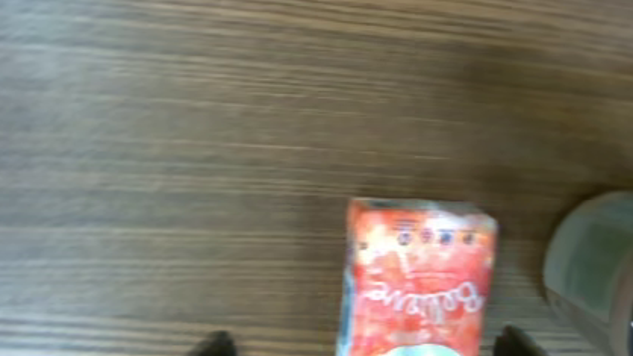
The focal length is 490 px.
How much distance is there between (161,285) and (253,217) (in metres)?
0.045

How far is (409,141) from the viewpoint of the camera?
196 millimetres

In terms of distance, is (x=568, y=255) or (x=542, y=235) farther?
(x=542, y=235)

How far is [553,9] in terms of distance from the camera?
18.9cm

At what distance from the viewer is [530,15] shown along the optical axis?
0.189 m

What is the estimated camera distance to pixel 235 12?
0.604ft

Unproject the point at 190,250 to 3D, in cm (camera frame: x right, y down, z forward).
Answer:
(-4.9, 2.9, 19.9)

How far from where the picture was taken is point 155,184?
0.193m

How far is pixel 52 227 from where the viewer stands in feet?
0.638

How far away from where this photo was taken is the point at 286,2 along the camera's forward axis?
0.605 ft

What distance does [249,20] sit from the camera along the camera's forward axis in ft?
0.607

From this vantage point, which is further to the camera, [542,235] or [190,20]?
[542,235]

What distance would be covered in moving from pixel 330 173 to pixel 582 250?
0.335 feet

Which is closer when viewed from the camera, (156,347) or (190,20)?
(190,20)

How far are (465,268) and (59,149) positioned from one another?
155 millimetres

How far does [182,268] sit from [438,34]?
0.137 m

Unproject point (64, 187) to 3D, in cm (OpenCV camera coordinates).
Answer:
(-9.3, 0.3, 19.2)

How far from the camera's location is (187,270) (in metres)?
0.200

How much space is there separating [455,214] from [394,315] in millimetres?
43

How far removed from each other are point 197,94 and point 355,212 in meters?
0.073

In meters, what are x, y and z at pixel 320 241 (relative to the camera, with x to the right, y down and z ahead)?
(0.002, 0.026, 0.201)
